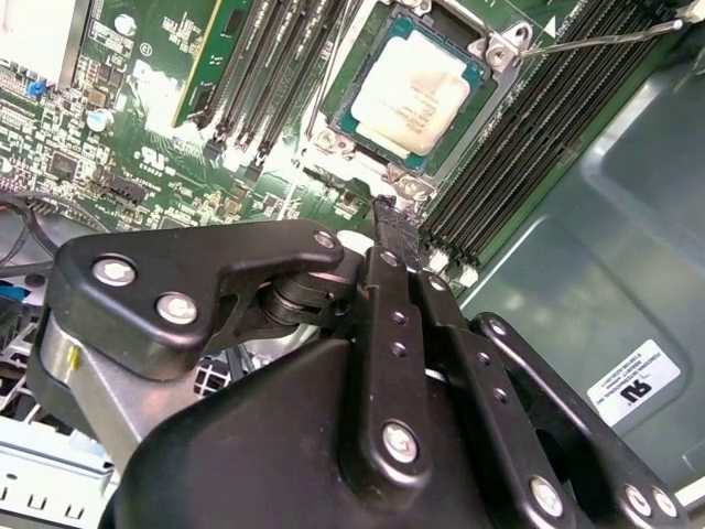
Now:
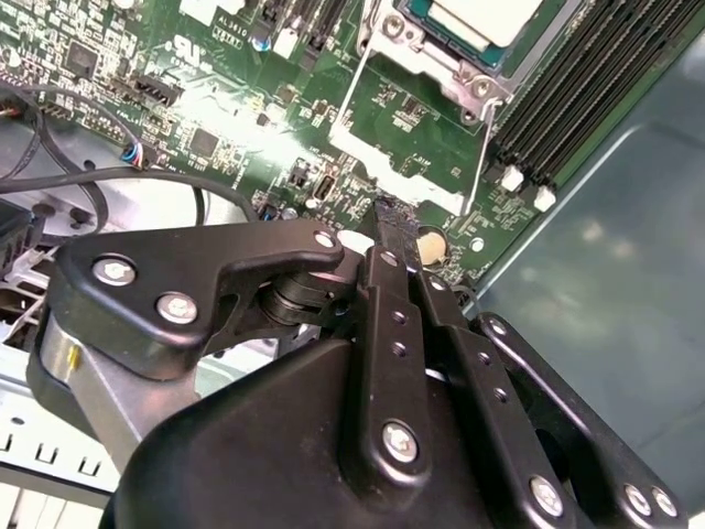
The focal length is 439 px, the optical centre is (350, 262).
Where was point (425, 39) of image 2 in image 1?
[356, 148]
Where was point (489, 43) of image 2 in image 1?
[410, 152]
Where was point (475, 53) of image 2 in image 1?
[399, 159]
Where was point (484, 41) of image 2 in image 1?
[405, 151]
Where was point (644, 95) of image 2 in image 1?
[553, 187]
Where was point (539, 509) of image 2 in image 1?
on the gripper
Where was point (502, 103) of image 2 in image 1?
[428, 197]
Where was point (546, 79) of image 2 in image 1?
[465, 177]
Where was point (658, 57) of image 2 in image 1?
[560, 159]
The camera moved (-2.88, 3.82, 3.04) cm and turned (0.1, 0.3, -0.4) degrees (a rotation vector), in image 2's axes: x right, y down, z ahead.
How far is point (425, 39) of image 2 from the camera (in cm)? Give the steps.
Same point in image 1: (356, 148)
Lens distortion: small
Without the rotation = (356, 148) rotated by (-0.1, -0.3, 0.4) degrees = (354, 149)
Shift in y = 149 - 39 = 110 px
Pixels from centre = 149 - 262 = -113 px
Depth = (focal length · move down - pixels from centre · move ahead) / shift = (439 · 3.82 - (-113) · 3.04) / 110 = (1676.98 - (-343.52)) / 110 = 2020.5 / 110 = 18.4 cm
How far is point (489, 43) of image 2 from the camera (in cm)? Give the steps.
Same point in image 1: (410, 152)
Lens distortion: small
Without the rotation = (410, 152) rotated by (-0.1, -0.3, 0.4) degrees = (408, 153)
Shift in y = 153 - 43 = 110 px
Pixels from centre = 153 - 262 = -109 px
Depth = (focal length · move down - pixels from centre · move ahead) / shift = (439 · 3.82 - (-109) · 3.04) / 110 = (1676.98 - (-331.36)) / 110 = 2008.34 / 110 = 18.3 cm
